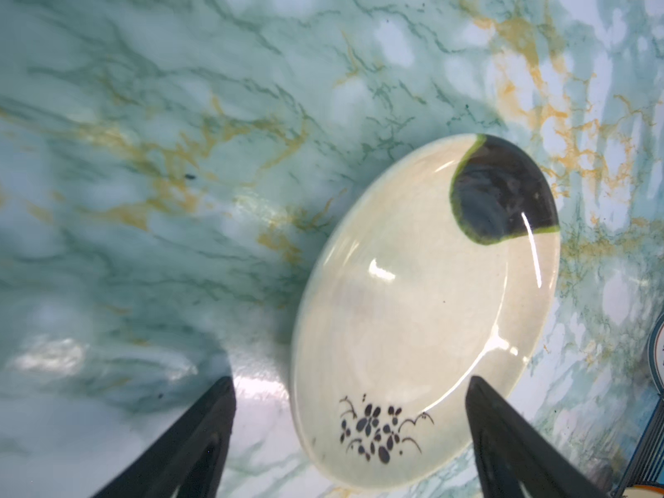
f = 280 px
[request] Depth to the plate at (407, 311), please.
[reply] 5.1 in.
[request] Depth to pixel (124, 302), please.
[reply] 3.2 in.
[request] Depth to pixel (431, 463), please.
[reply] 5.7 in.
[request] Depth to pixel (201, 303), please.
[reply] 3.6 in.
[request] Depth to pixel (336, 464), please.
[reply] 4.4 in.
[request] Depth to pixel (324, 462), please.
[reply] 4.3 in.
